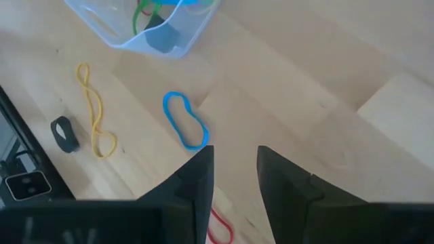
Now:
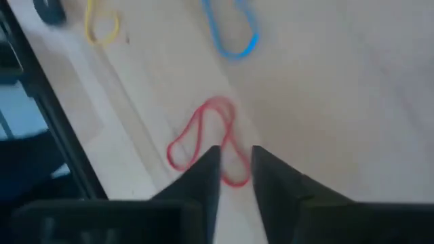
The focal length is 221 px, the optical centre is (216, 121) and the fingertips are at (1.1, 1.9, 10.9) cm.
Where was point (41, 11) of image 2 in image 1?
[61, 145]
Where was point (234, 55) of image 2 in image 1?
[195, 146]
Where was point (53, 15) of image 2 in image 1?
[70, 145]
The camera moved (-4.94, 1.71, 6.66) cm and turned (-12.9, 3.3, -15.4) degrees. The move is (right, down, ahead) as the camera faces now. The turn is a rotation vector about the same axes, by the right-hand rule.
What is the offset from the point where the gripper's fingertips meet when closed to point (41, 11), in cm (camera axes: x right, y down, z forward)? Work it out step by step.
Same point in image 1: (61, 145)
Lens distortion: small
Without the rotation = (61, 145) rotated by (12.9, -3.3, 15.4) degrees = (43, 49)
Shift in y = 49 - 11 = 38 px
Pixels from centre = 49 - 121 = -72 px
Depth = (focal length * move down - pixels from centre * move ahead) / shift = (221 * 1.71 - (-72) * 6.66) / 38 = (377.91 - (-479.52)) / 38 = 857.43 / 38 = 22.6 cm
Right of the camera ~ -18.1 cm
Down from the camera ~ -11.4 cm
From the fingertips = (right, down, depth) - fingertips = (-18.1, -11.4, 22.6) - (1.1, 1.9, 10.9) = (-19.2, -13.3, 11.7) cm
Would the fingertips close on that exact spot? no
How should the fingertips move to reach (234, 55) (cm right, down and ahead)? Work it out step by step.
Same point in image 1: (195, 146)
Lens distortion: small
Without the rotation = (195, 146) rotated by (12.9, -3.3, 15.4) degrees = (183, 88)
Shift in x = 183 - 234 = -51 px
Pixels from centre = 183 - 216 = -33 px
Depth = (focal length * move right - pixels from centre * move ahead) / shift = (221 * (-4.94) - (-33) * 6.66) / (-51) = (-1091.74 - (-219.78)) / (-51) = -871.96 / (-51) = 17.1 cm
Right of the camera = (x - centre x) * depth / focal length = (234 - 216) * 17.1 / 221 = 1.4 cm
Down from the camera = (y - centre y) * depth / focal length = (55 - 121) * 17.1 / 221 = -5.1 cm
From the fingertips = (right, down, depth) - fingertips = (1.4, -5.1, 17.1) - (1.1, 1.9, 10.9) = (0.3, -7.0, 6.2) cm
Would the fingertips close on that exact spot? no
